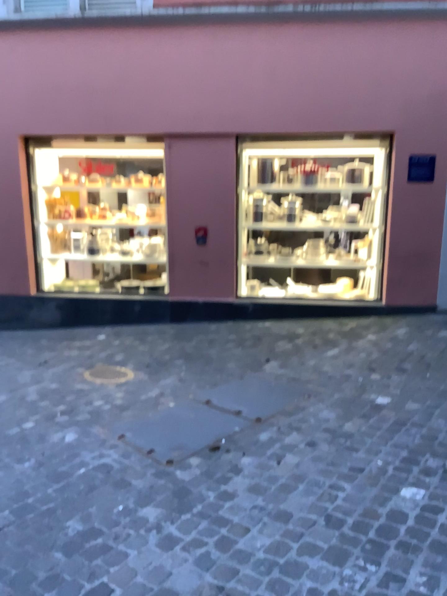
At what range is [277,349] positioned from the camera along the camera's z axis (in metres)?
4.80

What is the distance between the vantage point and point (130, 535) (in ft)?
6.72

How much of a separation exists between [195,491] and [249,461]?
1.25 ft

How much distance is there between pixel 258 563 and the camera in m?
1.82

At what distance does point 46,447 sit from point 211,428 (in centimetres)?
98

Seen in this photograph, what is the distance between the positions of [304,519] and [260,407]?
1320 mm

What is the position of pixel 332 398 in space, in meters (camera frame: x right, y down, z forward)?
(0.76, 0.74, 3.45)

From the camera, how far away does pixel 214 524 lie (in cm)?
209

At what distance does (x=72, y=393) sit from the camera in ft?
12.7

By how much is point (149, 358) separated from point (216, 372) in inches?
33.5

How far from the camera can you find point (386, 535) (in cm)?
193

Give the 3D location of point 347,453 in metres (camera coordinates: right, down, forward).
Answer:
(0.65, 0.86, 2.63)

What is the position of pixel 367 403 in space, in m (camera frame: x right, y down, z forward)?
(0.97, 0.74, 3.32)

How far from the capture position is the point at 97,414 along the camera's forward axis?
134 inches

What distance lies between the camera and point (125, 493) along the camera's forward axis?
2371 millimetres

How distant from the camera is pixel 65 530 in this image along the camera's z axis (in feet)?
6.91
